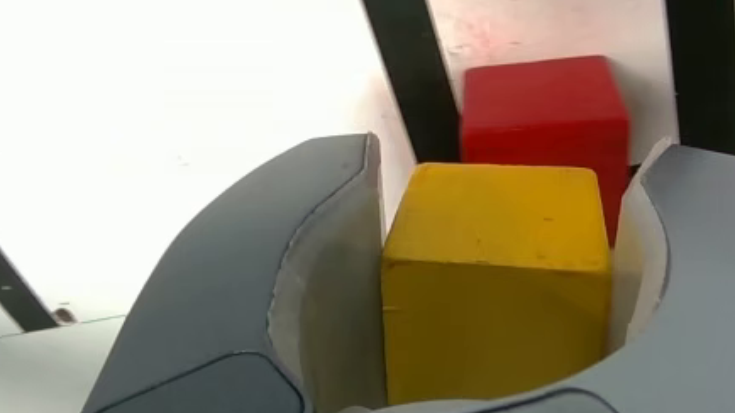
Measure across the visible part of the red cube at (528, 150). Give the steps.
Real span ≈ 4.0 cm
Edges: (461, 150), (629, 150)
Span in the image = 629 - 461 = 168 px
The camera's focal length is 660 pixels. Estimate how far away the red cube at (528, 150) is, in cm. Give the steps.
Distance = focal length · real span / span in the image = 660 · 4.0 / 168 = 15.7 cm
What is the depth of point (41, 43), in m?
0.207
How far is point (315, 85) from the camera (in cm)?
20.3
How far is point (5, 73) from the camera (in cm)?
21.5
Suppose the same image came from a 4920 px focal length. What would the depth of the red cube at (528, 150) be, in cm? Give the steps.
Distance = focal length · real span / span in the image = 4920 · 4.0 / 168 = 117.1 cm
